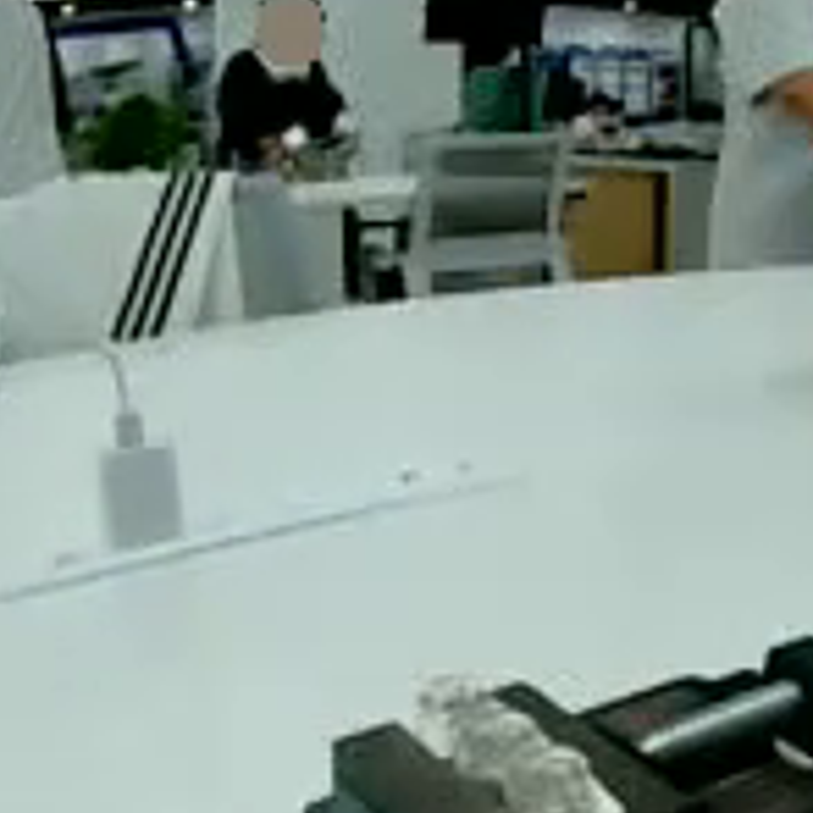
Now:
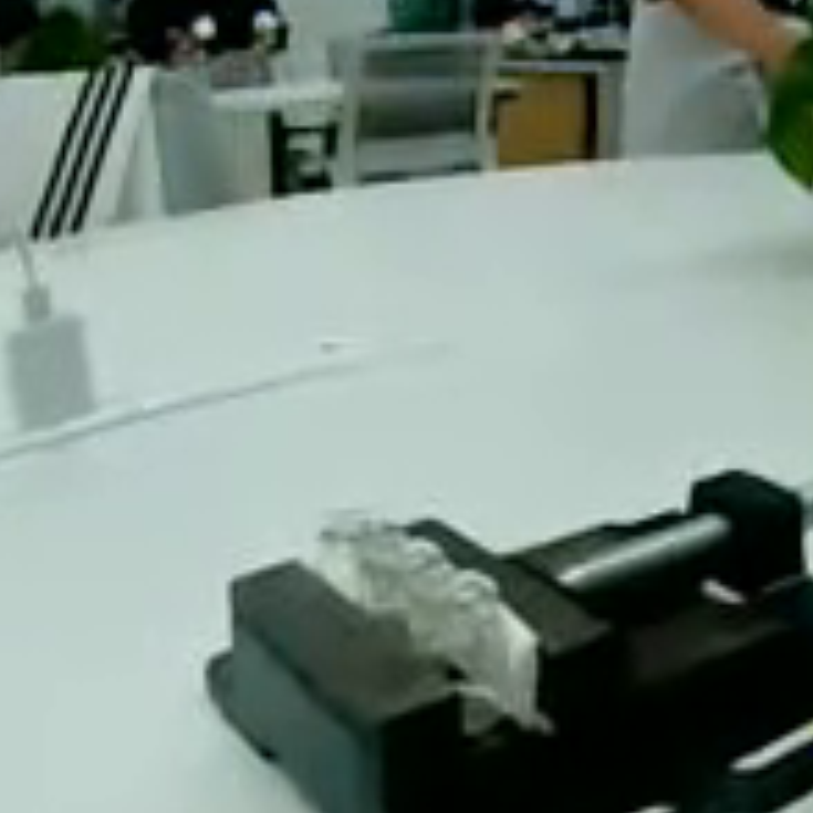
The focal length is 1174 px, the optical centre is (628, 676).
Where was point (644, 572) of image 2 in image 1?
[720, 739]
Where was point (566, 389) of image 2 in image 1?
[643, 526]
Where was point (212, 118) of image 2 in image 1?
[291, 217]
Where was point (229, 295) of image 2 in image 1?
[312, 413]
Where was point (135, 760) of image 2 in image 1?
out of view
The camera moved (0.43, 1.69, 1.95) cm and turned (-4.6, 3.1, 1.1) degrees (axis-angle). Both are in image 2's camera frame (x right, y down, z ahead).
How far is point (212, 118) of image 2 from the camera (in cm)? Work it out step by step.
Match in image 1: (291, 217)
Lens distortion: too large to triangulate
Depth by eye ≈ 114.2 cm
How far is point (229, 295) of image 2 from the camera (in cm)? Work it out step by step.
Match in image 1: (312, 413)
Lens distortion: too large to triangulate
Depth by eye ≈ 72.3 cm
